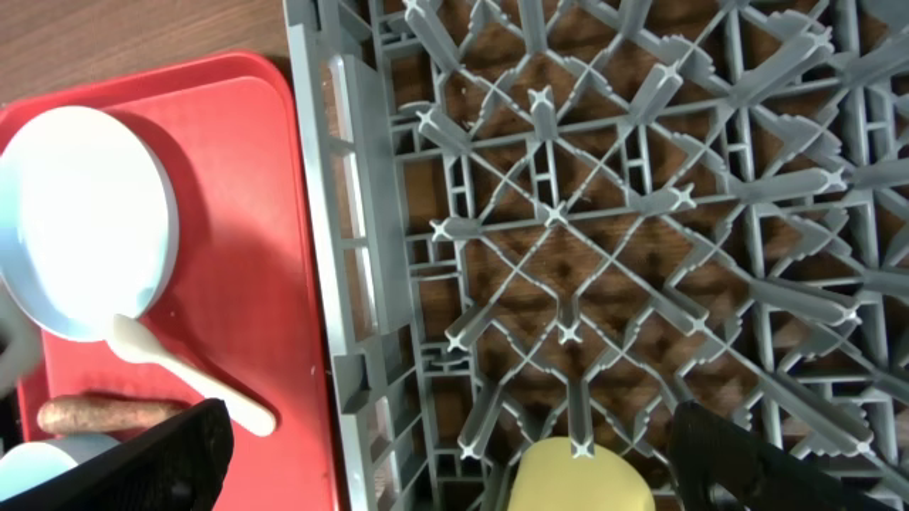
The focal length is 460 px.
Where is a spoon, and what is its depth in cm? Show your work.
Position in the image: (185, 376)
Opposite edges: (110, 326), (268, 434)
Apparent span = √((268 - 110)² + (434 - 326)²) = 191 px
Real span ≈ 14.6 cm
Depth = focal length · real span / apparent span = 460 · 14.6 / 191 = 35.2 cm
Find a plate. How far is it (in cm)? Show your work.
Position in the image: (85, 234)
Opposite edges: (89, 108), (89, 341)
Apparent span = 341 - 108 = 233 px
Real span ≈ 18.4 cm
Depth = focal length · real span / apparent span = 460 · 18.4 / 233 = 36.3 cm
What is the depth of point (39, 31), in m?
0.39
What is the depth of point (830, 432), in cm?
19.0
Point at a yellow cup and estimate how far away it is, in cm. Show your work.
Position in the image: (583, 483)
Opposite edges: (516, 474), (639, 474)
Apparent span = 639 - 516 = 123 px
Real span ≈ 6.5 cm
Depth = focal length · real span / apparent span = 460 · 6.5 / 123 = 24.3 cm
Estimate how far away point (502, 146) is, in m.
0.28
